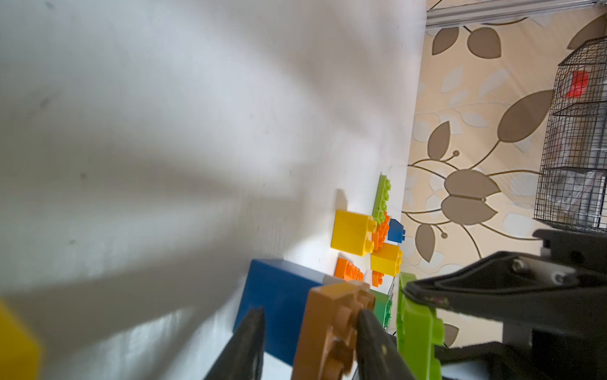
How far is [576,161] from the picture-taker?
0.506 m

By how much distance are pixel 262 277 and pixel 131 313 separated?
51 mm

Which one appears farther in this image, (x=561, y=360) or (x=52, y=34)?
(x=561, y=360)

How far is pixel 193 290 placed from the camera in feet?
0.290

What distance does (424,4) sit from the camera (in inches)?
21.31

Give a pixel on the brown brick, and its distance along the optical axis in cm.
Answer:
(326,339), 7.5 cm

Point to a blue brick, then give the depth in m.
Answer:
(277,306), 0.104 m

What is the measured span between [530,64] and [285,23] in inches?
31.76

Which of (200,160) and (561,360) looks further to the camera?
(561,360)

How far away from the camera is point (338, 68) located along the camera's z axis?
0.555ft

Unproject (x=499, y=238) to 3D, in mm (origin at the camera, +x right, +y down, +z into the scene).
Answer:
(542, 126, 649)

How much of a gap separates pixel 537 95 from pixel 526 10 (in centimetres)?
20.1

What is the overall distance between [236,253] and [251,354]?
0.126 ft

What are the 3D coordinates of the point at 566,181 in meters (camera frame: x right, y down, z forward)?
(0.544, -0.016, 0.477)

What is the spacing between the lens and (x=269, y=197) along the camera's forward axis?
0.119m

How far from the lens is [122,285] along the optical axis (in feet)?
0.221

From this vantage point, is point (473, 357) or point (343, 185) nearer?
point (473, 357)

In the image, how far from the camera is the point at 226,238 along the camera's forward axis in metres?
0.099

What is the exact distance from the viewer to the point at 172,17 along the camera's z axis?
2.60 inches
